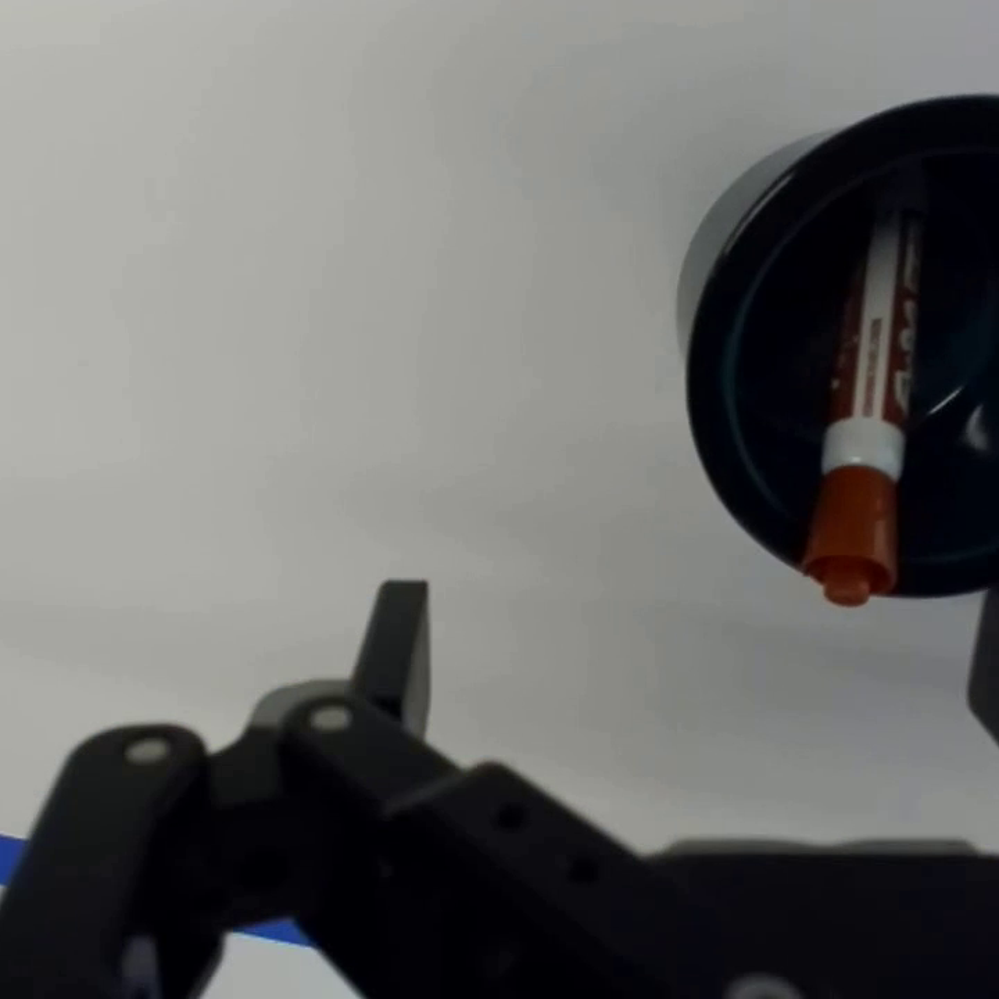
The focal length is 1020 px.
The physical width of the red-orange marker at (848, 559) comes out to 0.6 inches.
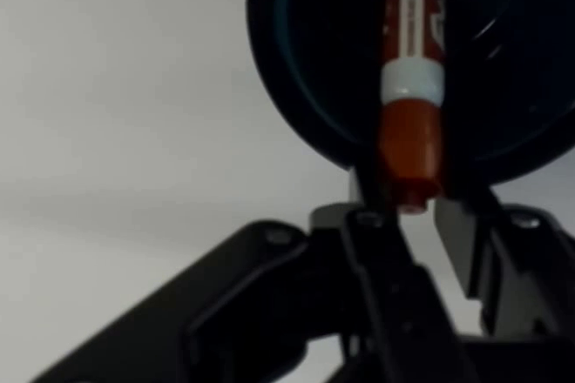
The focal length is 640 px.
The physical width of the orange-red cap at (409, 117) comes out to 0.6 inches.
